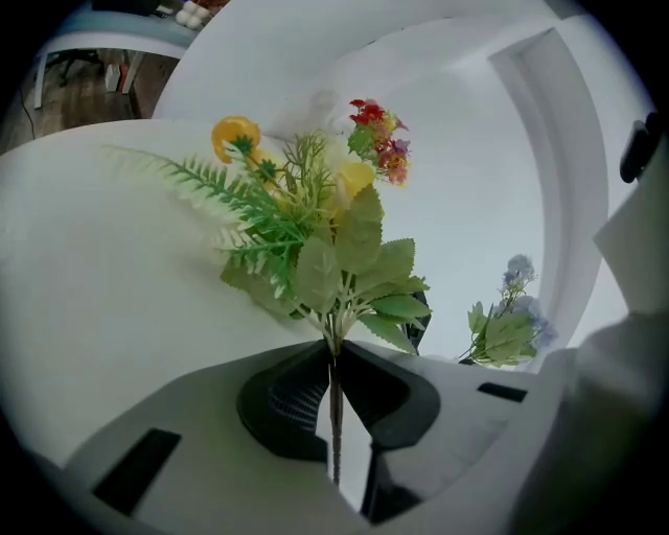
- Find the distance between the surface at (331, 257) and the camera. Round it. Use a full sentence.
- The surface at (331, 257) lies at roughly 9 centimeters from the camera.
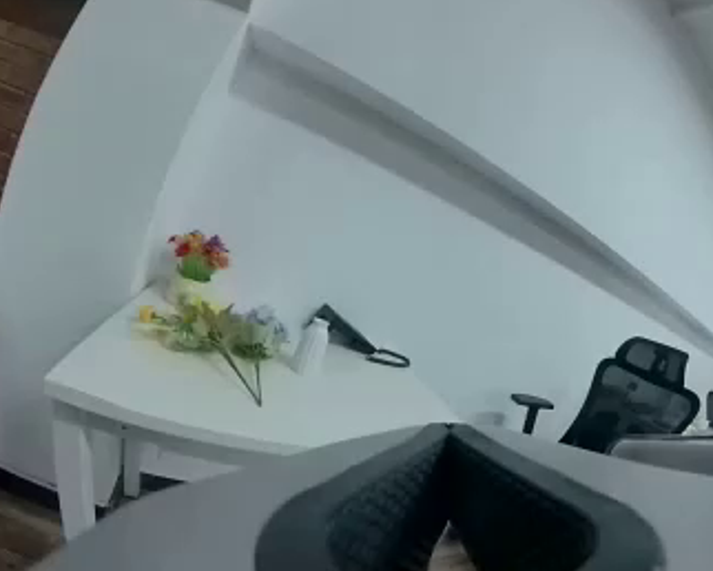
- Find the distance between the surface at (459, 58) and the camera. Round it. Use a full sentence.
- The surface at (459, 58) lies at roughly 87 centimeters from the camera.
